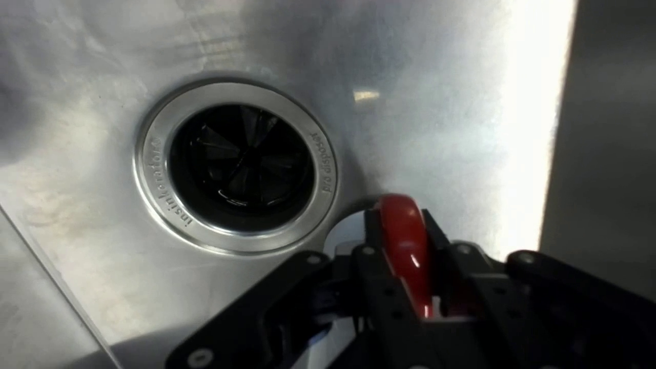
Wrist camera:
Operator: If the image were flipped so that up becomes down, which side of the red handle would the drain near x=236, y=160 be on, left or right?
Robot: Left
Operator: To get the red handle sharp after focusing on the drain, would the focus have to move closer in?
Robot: Yes
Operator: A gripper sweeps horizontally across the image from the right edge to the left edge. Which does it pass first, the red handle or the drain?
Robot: The red handle
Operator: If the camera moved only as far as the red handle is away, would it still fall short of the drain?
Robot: Yes
